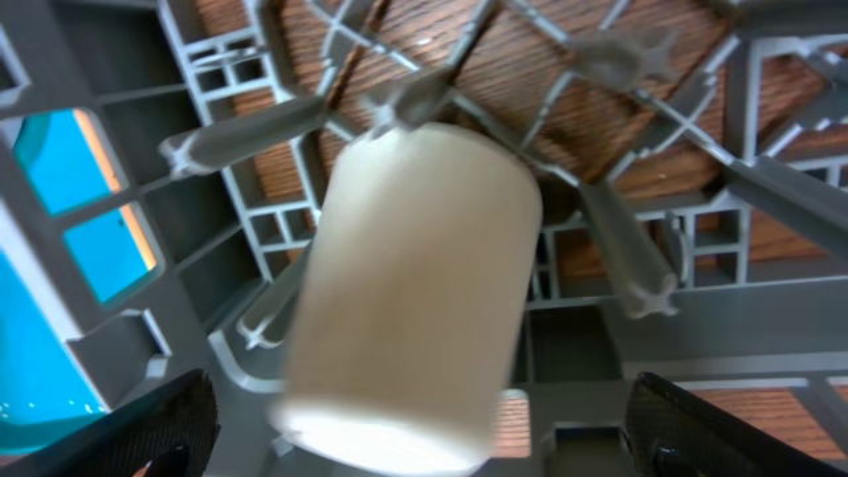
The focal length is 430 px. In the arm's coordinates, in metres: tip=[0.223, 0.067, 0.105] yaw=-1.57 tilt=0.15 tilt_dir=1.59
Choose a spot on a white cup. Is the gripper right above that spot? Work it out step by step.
White cup: at (412, 277)
Going straight down, the gripper lands at: (422, 381)
Gap right in the image ~ -0.006 m
Gap up in the image ~ 0.016 m
Image right, in the arm's axes = (cos(yaw), sin(yaw)) = (cos(-1.57), sin(-1.57)) = (0.001, -1.000)
Image up, in the arm's axes = (-sin(yaw), cos(yaw)) = (1.000, 0.001)
Move = gap right * image right + gap up * image up = -0.006 * (0.001, -1.000) + 0.016 * (1.000, 0.001) = (0.016, 0.006) m
Target = tip + move = (0.223, 0.067) + (0.016, 0.006) = (0.239, 0.073) m
Length of the move = sqrt(0.016**2 + 0.006**2) = 0.017 m
Lined up (within 0.02 m)? 0.017 < 0.02, so yes
